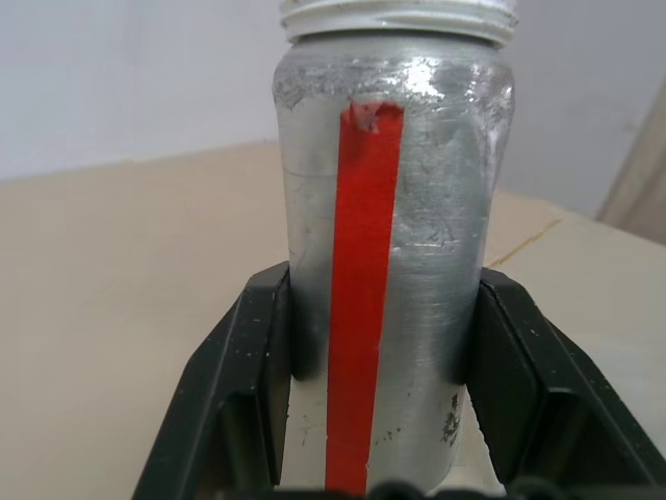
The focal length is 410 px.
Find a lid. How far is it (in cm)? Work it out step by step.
Location: (491, 20)
Endpoints: (282, 22), (516, 22)
Size in the image = 516 − 282 = 234 px
Physical size ≈ 3.9 cm
Depth = focal length × physical size / size in the image = 410 × 3.9 / 234 = 6.8 cm
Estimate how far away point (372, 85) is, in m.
0.060
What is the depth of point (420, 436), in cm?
8.4
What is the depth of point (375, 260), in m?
0.068
